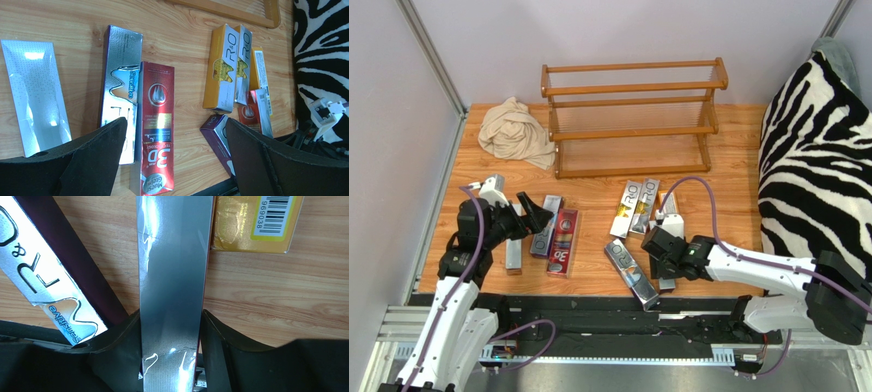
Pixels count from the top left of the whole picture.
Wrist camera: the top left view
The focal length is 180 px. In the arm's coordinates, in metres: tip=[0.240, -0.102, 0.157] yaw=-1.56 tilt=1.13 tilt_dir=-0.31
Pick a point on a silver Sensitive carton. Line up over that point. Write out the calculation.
Silver Sensitive carton: pixel (119, 82)
Going straight down, the gripper lands at: (130, 123)
Error right in the picture ≈ -0.017 m
Error up in the picture ≈ 0.055 m
Picture right, in the arm's axes = (cos(yaw), sin(yaw)) = (cos(-1.56), sin(-1.56)) = (0.011, -1.000)
Picture up, in the arm's axes = (-sin(yaw), cos(yaw)) = (1.000, 0.011)
Move = error right · picture right + error up · picture up = -0.017 · (0.011, -1.000) + 0.055 · (1.000, 0.011) = (0.055, 0.018) m
Goal = tip + move = (0.240, -0.102) + (0.055, 0.018) = (0.295, -0.084) m
Length of the move = √(0.055² + 0.018²) = 0.058 m
Lined up before moving (within 0.02 m)? 0.058 ≥ 0.02, so no
